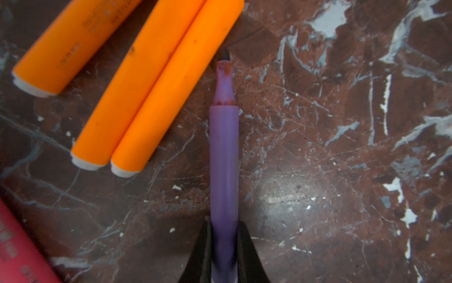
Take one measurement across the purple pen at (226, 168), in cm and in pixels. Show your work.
True size ≈ 1.4 cm
Edge pixels: (210, 168), (238, 168)
Apparent size = 238 - 210 = 28 px
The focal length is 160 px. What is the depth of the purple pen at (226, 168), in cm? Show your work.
Depth = focal length · true size / apparent size = 160 · 1.4 / 28 = 8.0 cm
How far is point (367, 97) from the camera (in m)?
0.090
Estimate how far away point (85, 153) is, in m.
0.074
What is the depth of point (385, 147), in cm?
9.4
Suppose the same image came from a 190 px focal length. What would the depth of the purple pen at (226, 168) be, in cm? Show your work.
Depth = focal length · true size / apparent size = 190 · 1.4 / 28 = 9.5 cm
